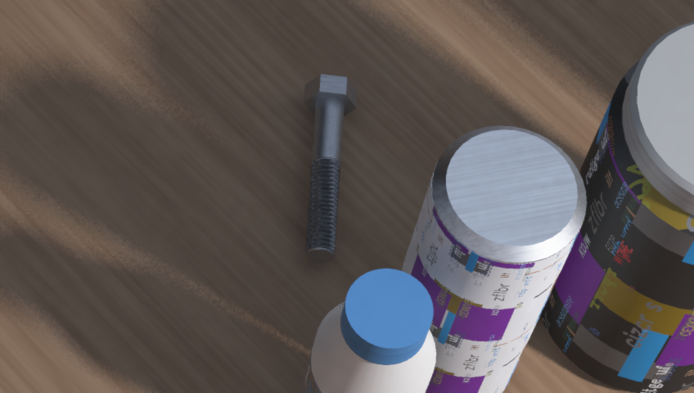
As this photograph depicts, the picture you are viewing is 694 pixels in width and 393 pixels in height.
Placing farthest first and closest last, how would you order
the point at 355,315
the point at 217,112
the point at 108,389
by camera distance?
1. the point at 217,112
2. the point at 108,389
3. the point at 355,315

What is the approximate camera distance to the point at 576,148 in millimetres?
901

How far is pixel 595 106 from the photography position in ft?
3.00

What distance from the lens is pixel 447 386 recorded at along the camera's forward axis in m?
0.81

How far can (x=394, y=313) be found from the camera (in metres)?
0.73

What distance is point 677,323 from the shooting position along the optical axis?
79.0 centimetres

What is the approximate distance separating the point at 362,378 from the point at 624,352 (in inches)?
4.91

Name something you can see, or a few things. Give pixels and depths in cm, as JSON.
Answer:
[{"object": "can", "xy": [493, 250], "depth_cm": 72.0}]

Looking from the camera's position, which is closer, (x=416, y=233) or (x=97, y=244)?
(x=416, y=233)

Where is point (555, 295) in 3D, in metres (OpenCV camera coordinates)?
(0.080, 0.038, 0.833)

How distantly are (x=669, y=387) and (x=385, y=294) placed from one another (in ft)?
0.52

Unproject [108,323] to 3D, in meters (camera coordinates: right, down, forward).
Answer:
(-0.091, 0.049, 0.834)

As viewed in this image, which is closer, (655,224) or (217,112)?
(655,224)

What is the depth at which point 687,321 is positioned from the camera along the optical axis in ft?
2.58

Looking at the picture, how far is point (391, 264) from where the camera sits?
2.831ft

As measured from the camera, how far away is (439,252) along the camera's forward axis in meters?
0.74

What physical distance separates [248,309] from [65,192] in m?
0.09

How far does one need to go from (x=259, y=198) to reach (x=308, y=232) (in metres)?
0.03
